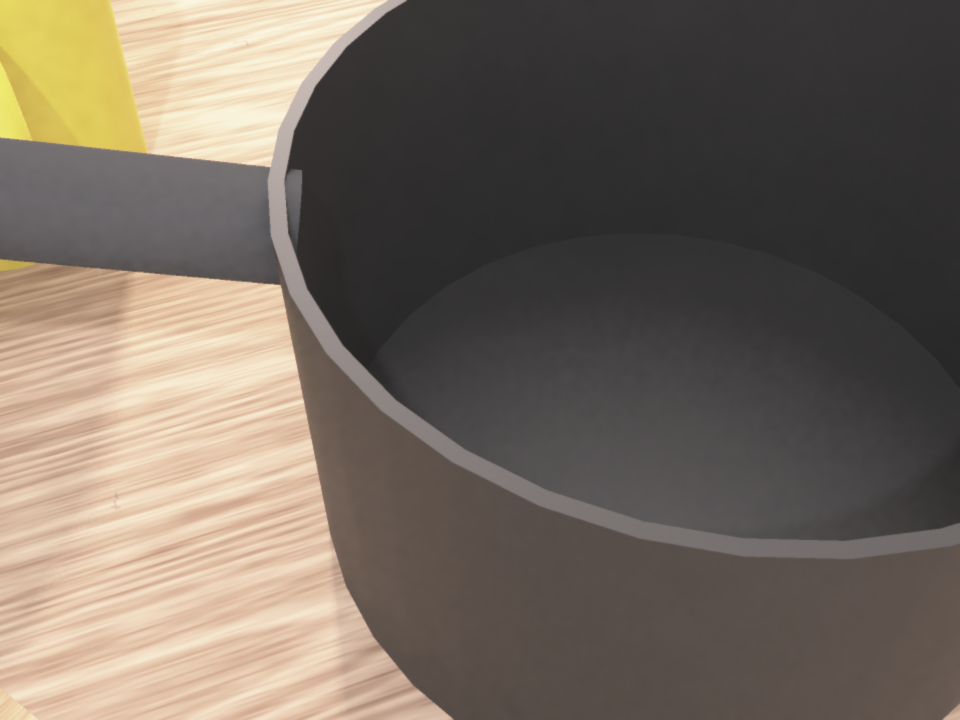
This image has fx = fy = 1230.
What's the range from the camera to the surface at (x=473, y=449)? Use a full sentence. Relative to the camera, the surface at (x=473, y=449) sits at a depth of 29.8 centimeters.
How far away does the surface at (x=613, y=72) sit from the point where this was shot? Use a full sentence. The camera sees the surface at (x=613, y=72) at a depth of 30.8 centimeters.
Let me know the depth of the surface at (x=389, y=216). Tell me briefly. The surface at (x=389, y=216) is at a depth of 29.6 centimeters.
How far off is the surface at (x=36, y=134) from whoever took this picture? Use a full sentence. The camera is separated from the surface at (x=36, y=134) by 31.7 centimeters.
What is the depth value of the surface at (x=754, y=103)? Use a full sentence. The camera's distance to the surface at (x=754, y=103) comes out to 31.2 centimeters.
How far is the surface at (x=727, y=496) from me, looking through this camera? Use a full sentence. The picture puts the surface at (x=727, y=496) at a depth of 28.9 centimeters.
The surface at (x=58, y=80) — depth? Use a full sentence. The range from the camera to the surface at (x=58, y=80) is 31.3 centimeters.
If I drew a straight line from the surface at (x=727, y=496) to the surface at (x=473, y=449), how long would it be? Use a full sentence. The real-world distance between the surface at (x=727, y=496) and the surface at (x=473, y=449) is approximately 6.1 centimeters.
